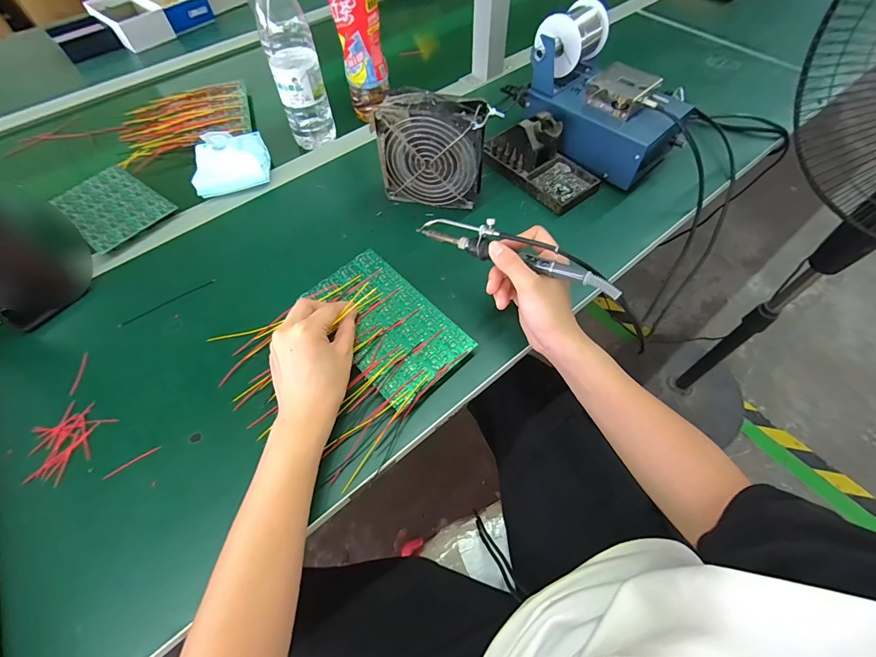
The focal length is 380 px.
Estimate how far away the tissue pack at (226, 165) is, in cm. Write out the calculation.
Edges: (195, 164), (271, 164)
Actual size across the line of sight ≈ 10.5 cm
Apparent size = 271 - 195 = 76 px
Distance from the camera = focal length · actual size / apparent size = 380 · 10.5 / 76 = 52.5 cm
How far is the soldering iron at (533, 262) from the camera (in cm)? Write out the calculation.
Edges: (432, 219), (618, 298)
Actual size across the line of sight ≈ 19.3 cm
Apparent size = √((618 - 432)² + (298 - 219)²) = 202 px
Distance from the camera = focal length · actual size / apparent size = 380 · 19.3 / 202 = 36.3 cm
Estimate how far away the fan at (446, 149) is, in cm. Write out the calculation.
Edges: (372, 115), (504, 115)
Actual size across the line of sight ≈ 15.9 cm
Apparent size = 504 - 372 = 132 px
Distance from the camera = focal length · actual size / apparent size = 380 · 15.9 / 132 = 45.8 cm
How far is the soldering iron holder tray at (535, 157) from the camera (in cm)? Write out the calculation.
Edges: (513, 126), (569, 209)
Actual size across the line of sight ≈ 13.0 cm
Apparent size = √((569 - 513)² + (209 - 126)²) = 100 px
Distance from the camera = focal length · actual size / apparent size = 380 · 13.0 / 100 = 49.4 cm
